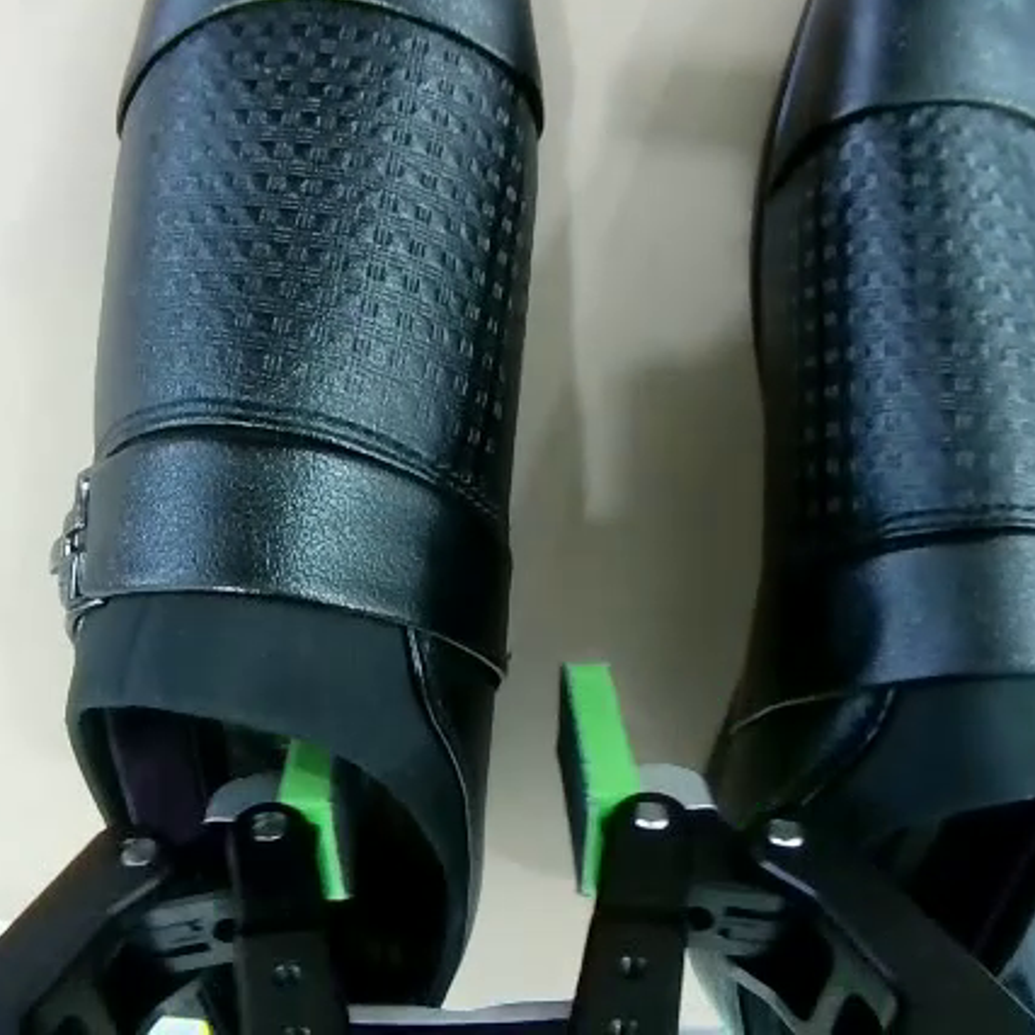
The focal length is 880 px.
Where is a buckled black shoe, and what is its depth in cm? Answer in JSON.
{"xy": [282, 563], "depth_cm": 11.5}
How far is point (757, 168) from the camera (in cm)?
17.2
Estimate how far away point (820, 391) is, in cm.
14.1
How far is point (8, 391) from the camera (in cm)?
20.5
